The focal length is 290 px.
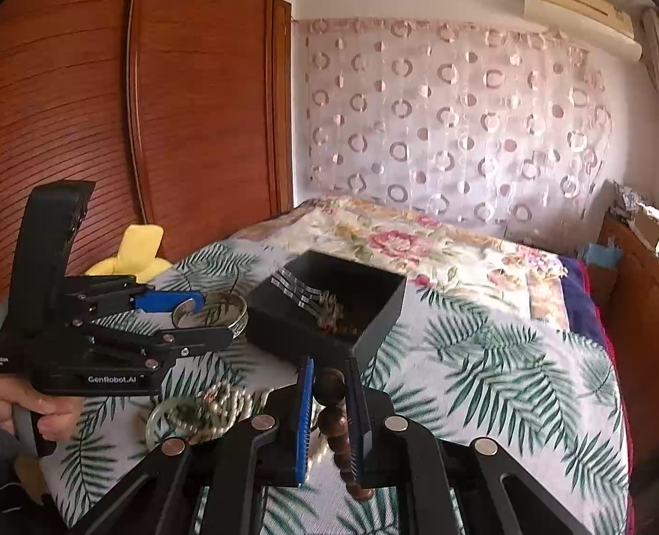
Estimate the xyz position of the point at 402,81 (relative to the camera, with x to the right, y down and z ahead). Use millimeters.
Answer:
(504, -1318, 1703)

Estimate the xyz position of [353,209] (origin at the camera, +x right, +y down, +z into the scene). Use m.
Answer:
(0.120, -0.299, 1.465)

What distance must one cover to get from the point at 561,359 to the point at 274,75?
4.866 ft

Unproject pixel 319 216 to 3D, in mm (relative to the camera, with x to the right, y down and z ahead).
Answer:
(-48, -236, 1340)

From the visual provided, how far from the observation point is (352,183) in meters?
2.245

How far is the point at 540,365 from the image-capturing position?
250 millimetres

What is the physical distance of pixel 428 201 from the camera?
6.674ft

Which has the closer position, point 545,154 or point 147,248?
point 147,248

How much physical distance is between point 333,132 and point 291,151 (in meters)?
0.416

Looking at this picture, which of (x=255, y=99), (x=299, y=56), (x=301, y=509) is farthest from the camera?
(x=299, y=56)

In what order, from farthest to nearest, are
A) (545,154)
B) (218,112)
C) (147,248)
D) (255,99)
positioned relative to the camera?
(545,154), (255,99), (218,112), (147,248)

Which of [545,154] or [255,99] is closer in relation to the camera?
[255,99]

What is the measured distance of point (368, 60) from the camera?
1.719 m

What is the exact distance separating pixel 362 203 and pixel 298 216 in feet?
1.247

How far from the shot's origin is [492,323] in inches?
12.47

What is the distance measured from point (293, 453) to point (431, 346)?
255 mm

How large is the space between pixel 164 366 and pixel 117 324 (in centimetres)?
28.2

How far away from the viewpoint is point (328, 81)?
6.325 feet

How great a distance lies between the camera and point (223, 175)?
1127 millimetres

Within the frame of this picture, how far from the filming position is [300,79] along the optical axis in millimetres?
2008

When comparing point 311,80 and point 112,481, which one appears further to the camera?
point 311,80

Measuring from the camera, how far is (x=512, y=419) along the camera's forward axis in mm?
199

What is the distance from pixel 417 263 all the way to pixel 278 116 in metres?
0.969
